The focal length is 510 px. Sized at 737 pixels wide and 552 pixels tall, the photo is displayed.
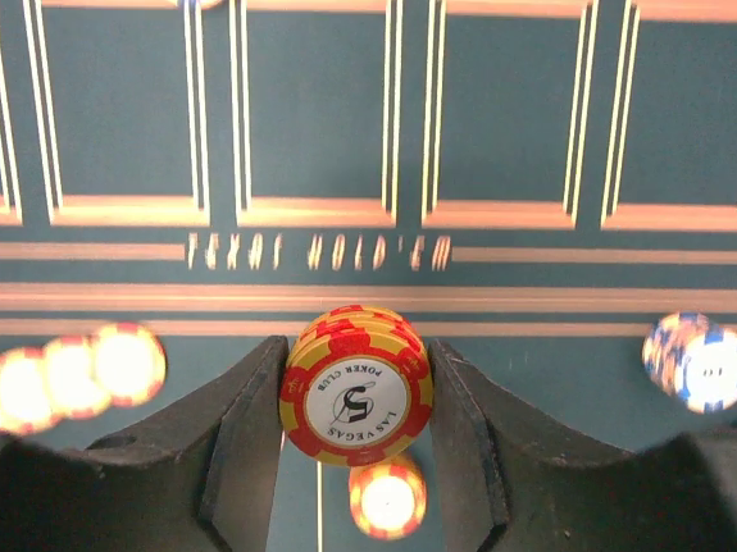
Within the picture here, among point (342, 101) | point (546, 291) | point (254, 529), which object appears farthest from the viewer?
point (546, 291)

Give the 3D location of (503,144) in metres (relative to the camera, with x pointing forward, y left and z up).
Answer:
(0.247, -0.066, 0.064)

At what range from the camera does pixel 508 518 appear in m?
0.067

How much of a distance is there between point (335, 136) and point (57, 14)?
0.136 metres

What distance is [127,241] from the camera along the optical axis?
0.820 feet

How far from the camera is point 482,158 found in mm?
248

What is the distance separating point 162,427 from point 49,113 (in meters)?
0.220

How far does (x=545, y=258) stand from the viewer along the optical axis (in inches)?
10.18

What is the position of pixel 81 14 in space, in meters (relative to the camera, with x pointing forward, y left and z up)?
(0.229, 0.130, 0.119)

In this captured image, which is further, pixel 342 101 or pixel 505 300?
pixel 505 300

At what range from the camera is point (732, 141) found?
0.250 meters

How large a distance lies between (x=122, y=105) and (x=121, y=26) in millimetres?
35

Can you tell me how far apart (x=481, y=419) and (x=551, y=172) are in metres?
0.194

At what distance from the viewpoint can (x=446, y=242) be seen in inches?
10.05

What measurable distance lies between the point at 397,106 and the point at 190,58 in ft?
0.325

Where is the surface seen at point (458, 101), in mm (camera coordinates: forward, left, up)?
(242, -43, 83)

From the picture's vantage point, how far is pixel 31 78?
23.3cm

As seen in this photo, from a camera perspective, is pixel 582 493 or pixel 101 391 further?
pixel 101 391

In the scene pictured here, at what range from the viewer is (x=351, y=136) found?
0.244 metres

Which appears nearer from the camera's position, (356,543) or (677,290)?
(677,290)

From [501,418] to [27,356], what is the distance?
0.261 metres

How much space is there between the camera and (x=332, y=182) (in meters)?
0.248

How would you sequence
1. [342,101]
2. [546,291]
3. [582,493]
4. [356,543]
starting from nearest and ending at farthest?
[582,493] < [342,101] < [546,291] < [356,543]
